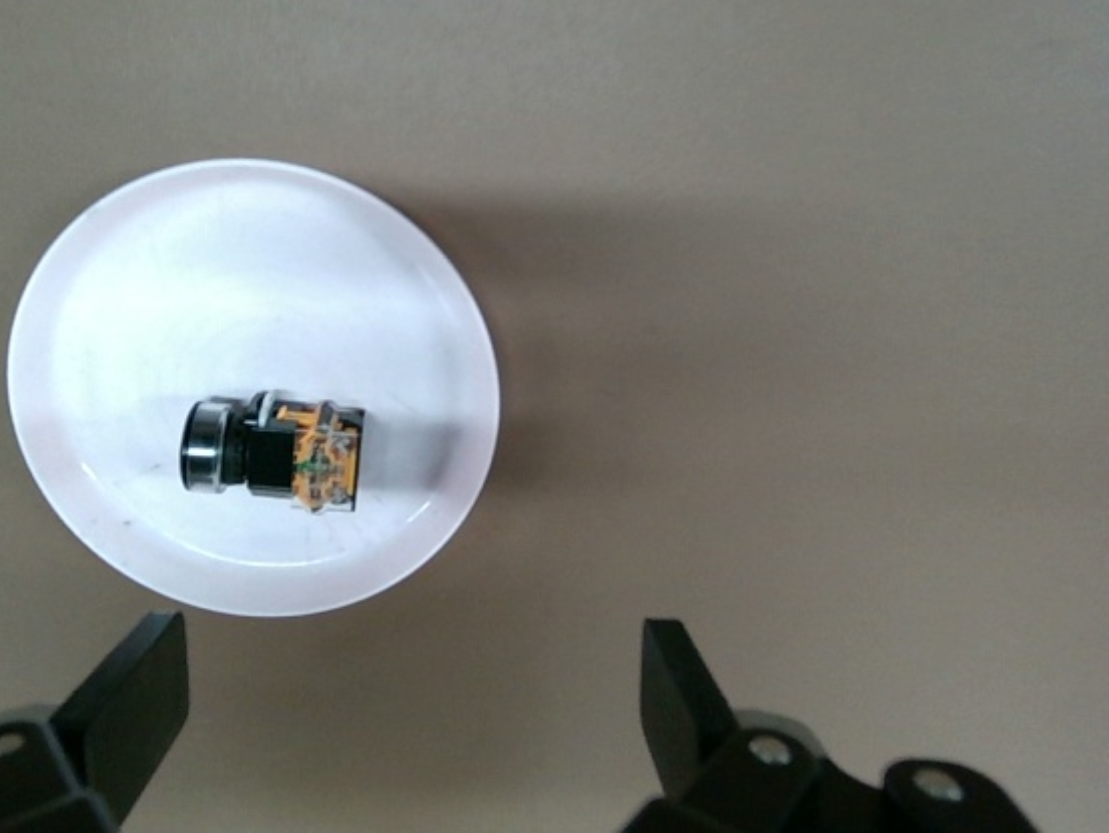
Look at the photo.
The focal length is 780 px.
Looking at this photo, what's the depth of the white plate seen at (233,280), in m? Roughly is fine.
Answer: 0.30 m, roughly.
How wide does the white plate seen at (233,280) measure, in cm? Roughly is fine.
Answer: The white plate seen at (233,280): about 18 cm.
